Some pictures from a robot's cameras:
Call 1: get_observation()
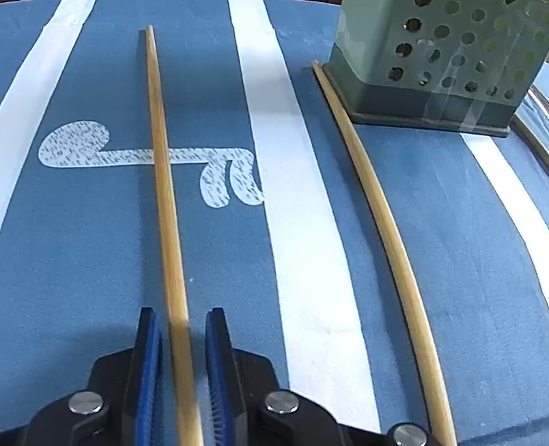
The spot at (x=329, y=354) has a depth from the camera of 134 millimeters.
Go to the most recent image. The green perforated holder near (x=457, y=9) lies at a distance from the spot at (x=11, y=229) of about 224 millimeters.
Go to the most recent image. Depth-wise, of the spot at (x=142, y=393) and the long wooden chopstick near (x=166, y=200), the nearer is the spot at (x=142, y=393).
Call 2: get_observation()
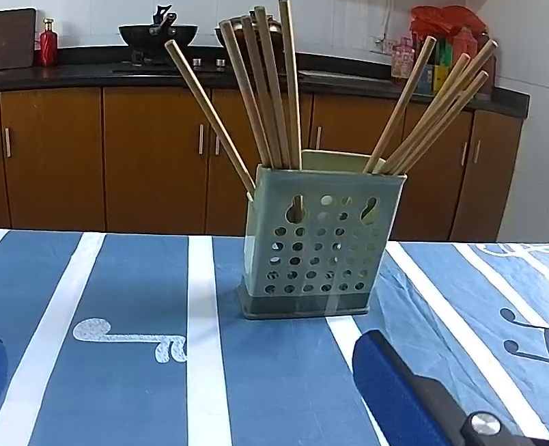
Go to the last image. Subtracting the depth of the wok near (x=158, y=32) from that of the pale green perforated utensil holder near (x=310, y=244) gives -1030 millimeters.
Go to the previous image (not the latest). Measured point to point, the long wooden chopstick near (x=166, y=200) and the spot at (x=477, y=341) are 135 millimeters apart.
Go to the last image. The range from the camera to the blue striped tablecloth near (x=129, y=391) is 275 millimeters.
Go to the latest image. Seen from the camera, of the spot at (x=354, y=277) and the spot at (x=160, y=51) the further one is the spot at (x=160, y=51).
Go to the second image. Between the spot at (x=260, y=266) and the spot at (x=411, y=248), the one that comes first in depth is the spot at (x=260, y=266).
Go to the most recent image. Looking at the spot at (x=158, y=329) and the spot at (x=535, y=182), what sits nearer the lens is the spot at (x=158, y=329).
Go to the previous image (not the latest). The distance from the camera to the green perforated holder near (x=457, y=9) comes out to 173 millimeters.
